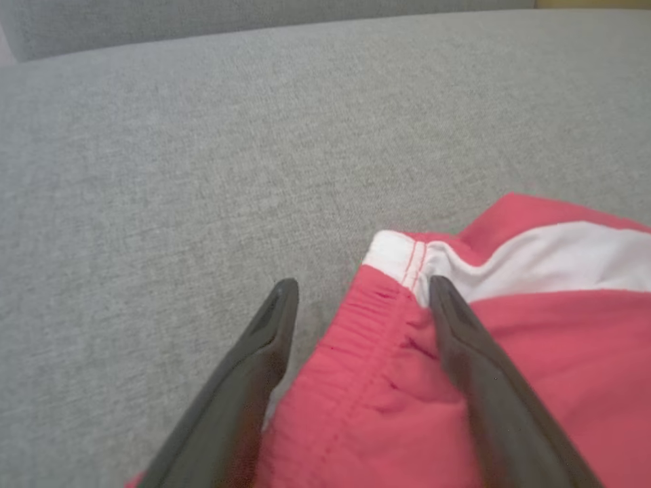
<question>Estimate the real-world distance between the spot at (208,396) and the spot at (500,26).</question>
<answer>23.8 cm or so.</answer>
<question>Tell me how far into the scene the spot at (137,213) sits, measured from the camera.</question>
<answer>I'd say 12.7 cm.</answer>
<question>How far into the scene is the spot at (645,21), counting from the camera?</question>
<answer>It's roughly 20.5 cm from the lens.</answer>
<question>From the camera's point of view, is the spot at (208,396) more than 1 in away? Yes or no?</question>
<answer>Yes.</answer>
